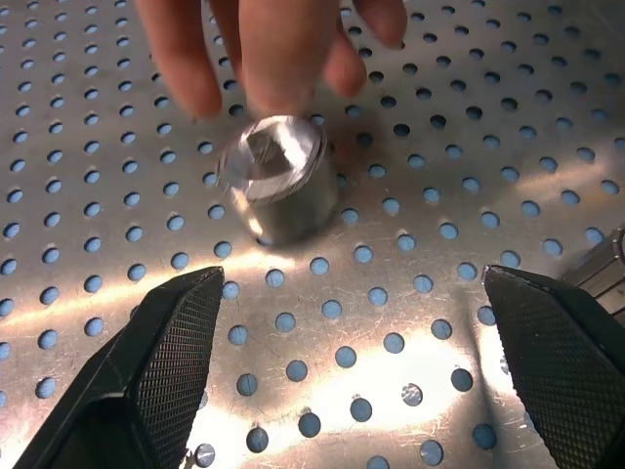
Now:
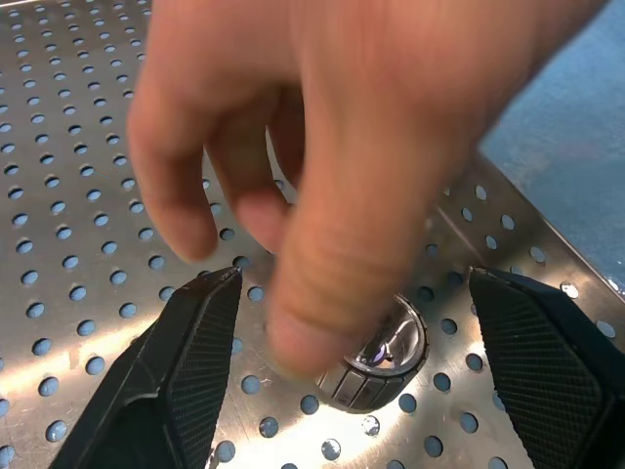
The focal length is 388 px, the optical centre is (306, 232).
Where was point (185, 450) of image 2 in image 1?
on the gripper
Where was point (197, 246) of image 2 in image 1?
moved
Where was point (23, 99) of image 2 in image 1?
out of view
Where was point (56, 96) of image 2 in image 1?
out of view
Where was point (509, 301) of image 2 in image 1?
on the gripper
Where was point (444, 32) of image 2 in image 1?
out of view
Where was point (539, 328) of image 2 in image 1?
on the gripper
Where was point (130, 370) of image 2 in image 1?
on the gripper
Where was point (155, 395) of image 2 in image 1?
on the gripper
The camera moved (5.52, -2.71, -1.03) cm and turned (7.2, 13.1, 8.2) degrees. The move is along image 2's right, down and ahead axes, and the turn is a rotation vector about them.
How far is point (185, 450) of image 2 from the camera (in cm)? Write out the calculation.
Same point in image 1: it moves with the camera, so can't triangulate
Depth by eye ≈ 6.5 cm
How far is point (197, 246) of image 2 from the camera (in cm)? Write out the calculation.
Same point in image 1: it moved, so can't triangulate
Depth by eye ≈ 12.4 cm
